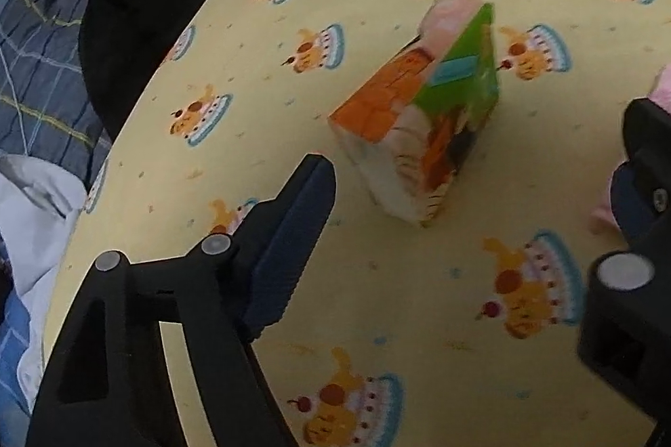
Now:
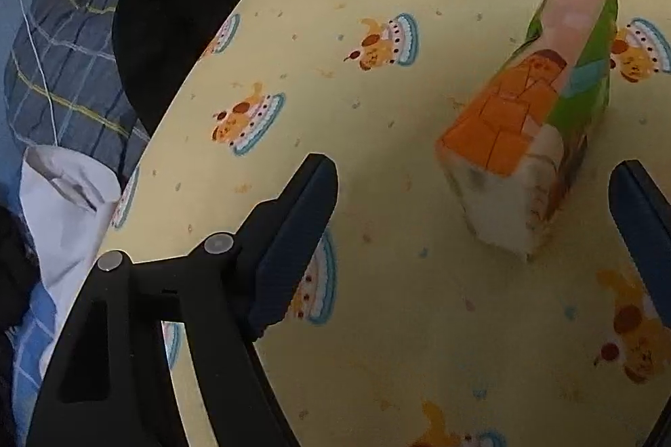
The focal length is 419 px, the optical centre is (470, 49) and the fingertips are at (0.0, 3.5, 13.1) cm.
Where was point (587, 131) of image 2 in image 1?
[466, 117]
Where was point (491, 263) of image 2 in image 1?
[390, 230]
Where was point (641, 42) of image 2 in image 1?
[539, 45]
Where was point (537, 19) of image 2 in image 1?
[422, 24]
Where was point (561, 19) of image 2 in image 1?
[436, 22]
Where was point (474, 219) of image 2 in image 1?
[374, 190]
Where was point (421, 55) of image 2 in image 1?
[346, 59]
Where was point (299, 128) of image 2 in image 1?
[243, 122]
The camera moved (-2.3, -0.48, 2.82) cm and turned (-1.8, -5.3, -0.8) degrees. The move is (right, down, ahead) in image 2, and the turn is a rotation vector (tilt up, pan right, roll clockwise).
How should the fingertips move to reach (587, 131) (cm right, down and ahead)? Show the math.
Same point in image 1: (466, 117)
Lens distortion: small
Corrected for the turn = (466, 117) rotated by (1.8, 5.3, 0.8) degrees = (504, 104)
Shift in x = 504 - 587 = -83 px
Pixels from centre = 504 - 470 = 34 px
Depth = (focal length * move right - pixels from centre * move ahead) / shift = (419 * (-2.3) - 34 * 2.82) / (-83) = (-963.7 - 95.88) / (-83) = -1059.58 / (-83) = 12.8 cm
Right of the camera ~ 3.7 cm
Down from the camera ~ 2.6 cm
From the fingertips = (right, down, depth) - fingertips = (3.7, 2.6, 12.8) - (0.0, 3.5, 13.1) = (3.7, -0.9, -0.3) cm
Is that point where the fingertips would close? maybe
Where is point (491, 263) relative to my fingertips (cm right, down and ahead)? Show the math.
Same point in image 1: (390, 230)
Lens distortion: too large to triangulate
Depth by eye ~ 11.9 cm
Right of the camera ~ 0.6 cm
Down from the camera ~ 6.7 cm
From the fingertips = (right, down, depth) - fingertips = (0.6, 6.7, 11.9) - (0.0, 3.5, 13.1) = (0.6, 3.2, -1.2) cm
Is that point where the fingertips would close? no
